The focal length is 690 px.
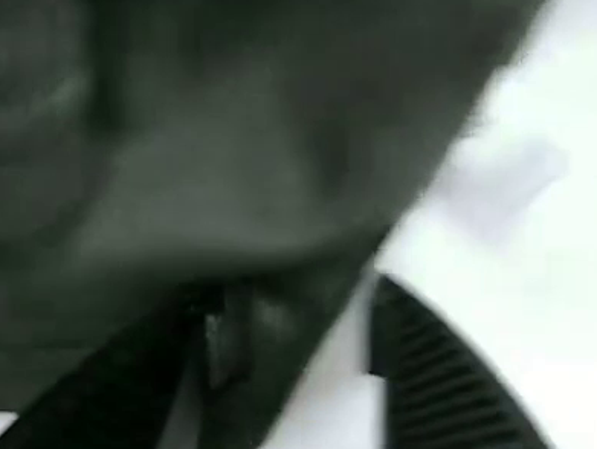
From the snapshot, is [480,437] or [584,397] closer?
[480,437]

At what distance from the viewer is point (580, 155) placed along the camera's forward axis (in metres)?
0.110

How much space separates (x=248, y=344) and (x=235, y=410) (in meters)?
0.014

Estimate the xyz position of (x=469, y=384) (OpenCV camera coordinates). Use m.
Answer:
(0.024, 0.023, 0.101)

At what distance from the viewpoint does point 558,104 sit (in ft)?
0.356

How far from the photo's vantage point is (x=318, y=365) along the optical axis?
0.126m

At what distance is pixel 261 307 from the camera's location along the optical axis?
0.128 m

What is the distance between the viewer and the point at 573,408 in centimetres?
12.8

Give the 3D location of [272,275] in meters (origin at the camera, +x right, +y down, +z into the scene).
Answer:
(-0.005, 0.009, 0.128)

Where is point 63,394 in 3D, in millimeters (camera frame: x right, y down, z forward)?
(-33, 24, 97)

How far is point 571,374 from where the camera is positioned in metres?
0.125

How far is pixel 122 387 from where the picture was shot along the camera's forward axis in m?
0.100

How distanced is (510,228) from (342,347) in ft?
0.116

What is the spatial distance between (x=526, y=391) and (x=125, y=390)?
72 millimetres

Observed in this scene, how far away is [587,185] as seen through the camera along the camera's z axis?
112mm

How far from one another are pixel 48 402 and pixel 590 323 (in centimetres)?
8.9

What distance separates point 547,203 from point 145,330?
69 mm

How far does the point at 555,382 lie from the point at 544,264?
0.078ft

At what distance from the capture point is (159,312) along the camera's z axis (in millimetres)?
120
